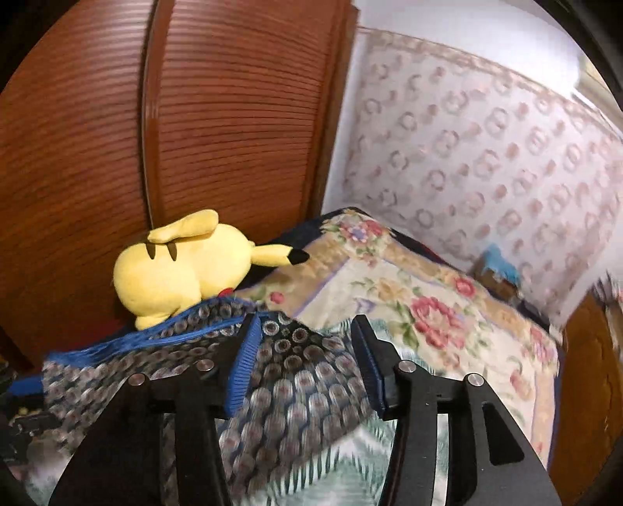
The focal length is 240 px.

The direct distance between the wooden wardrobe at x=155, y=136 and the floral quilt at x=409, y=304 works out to 98.0 cm.
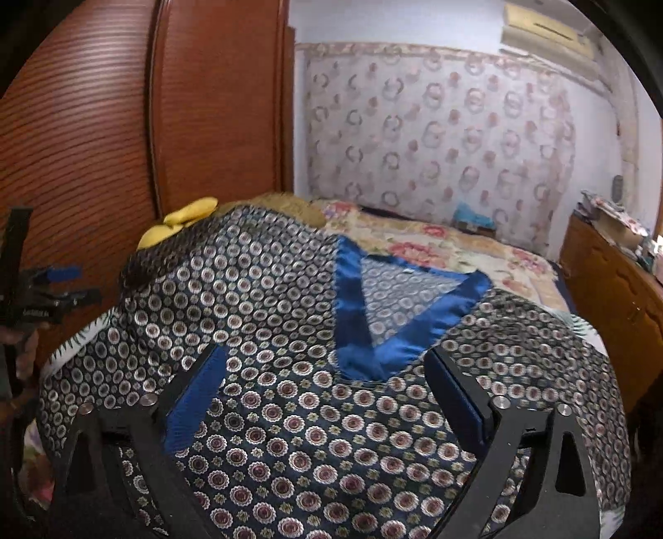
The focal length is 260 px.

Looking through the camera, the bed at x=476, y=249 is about 111.1 cm away.
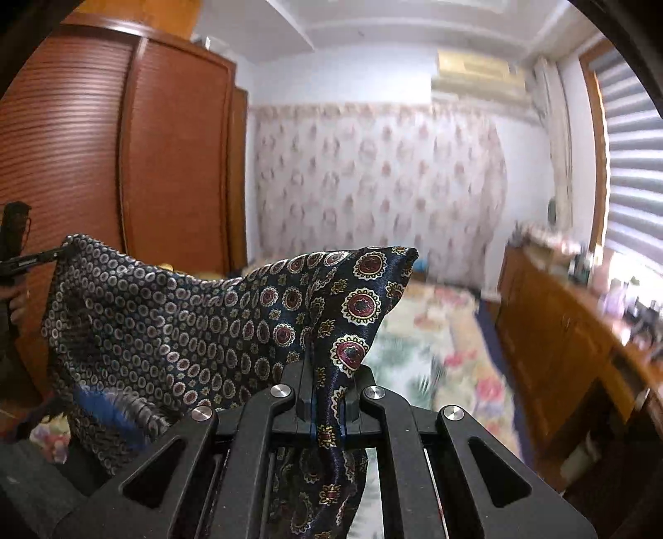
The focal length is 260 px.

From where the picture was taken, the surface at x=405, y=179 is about 197.6 cm away.
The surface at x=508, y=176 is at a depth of 164.5 cm.
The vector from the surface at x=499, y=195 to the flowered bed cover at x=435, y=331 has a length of 150.3 cm.
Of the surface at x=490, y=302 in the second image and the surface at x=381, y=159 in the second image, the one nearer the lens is the surface at x=490, y=302 in the second image.
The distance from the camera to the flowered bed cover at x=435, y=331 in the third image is 105.4 cm.
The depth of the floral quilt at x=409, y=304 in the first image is 82.8 cm.
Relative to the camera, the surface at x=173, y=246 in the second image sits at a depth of 32.6 cm.
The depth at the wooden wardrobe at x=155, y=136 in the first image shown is 46.5 cm.
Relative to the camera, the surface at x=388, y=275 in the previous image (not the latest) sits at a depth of 34.8 cm.
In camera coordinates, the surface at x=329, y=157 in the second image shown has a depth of 207.9 cm.
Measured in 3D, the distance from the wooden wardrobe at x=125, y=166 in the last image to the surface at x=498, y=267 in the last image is 269.7 cm.
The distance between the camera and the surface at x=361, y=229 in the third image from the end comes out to 112.9 cm.
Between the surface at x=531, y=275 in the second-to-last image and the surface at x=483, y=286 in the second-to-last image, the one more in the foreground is the surface at x=483, y=286 in the second-to-last image.
